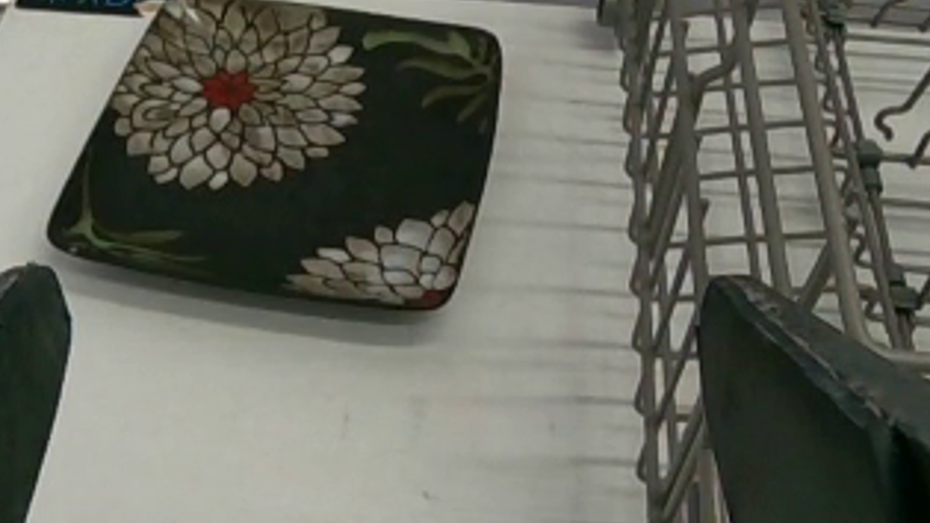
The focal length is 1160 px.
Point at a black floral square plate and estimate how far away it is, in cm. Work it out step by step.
Location: (279, 149)
Endpoints: (98, 123), (484, 176)
Size in pixels = √((484 - 98)² + (176 - 123)²) = 390 px
Physical size ≈ 19.5 cm
Depth = focal length × physical size / size in pixels = 1160 × 19.5 / 390 = 58.0 cm
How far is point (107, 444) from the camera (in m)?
0.480
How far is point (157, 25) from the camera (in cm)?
63.1
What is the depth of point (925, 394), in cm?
9.8
